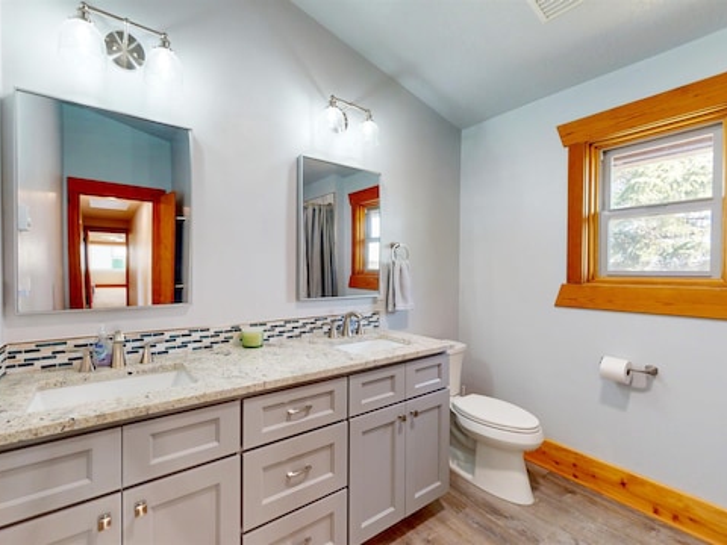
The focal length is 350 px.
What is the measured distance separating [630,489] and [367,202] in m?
2.18

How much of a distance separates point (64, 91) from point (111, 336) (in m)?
0.97

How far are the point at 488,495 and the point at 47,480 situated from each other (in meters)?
2.12

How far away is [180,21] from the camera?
1.48m

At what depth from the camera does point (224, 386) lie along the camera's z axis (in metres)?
1.08

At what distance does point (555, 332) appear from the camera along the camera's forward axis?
8.04ft

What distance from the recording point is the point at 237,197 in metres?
1.66

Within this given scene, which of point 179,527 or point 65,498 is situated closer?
point 65,498

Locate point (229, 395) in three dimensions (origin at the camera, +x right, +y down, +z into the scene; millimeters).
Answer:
(-441, 399, 1073)

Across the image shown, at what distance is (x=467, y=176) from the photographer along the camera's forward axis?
2.89m

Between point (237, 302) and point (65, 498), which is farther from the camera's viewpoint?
point (237, 302)

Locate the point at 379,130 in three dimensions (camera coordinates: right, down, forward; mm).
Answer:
(80, -939, 2341)

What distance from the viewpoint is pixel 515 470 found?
6.91ft

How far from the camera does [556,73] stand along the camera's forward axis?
224 centimetres

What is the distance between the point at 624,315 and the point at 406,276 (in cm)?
122

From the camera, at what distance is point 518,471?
2104 millimetres

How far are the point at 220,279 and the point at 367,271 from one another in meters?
0.97

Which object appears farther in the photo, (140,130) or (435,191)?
(435,191)

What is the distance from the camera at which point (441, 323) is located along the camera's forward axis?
110 inches

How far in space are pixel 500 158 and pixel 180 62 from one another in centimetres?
217

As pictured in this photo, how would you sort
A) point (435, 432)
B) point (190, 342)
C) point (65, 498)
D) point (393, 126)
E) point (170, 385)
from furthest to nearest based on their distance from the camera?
point (393, 126) → point (435, 432) → point (190, 342) → point (170, 385) → point (65, 498)

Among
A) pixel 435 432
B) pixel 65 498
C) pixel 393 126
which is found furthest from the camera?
pixel 393 126

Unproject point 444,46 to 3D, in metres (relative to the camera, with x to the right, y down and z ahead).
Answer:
(0.44, -1.30, 2.08)
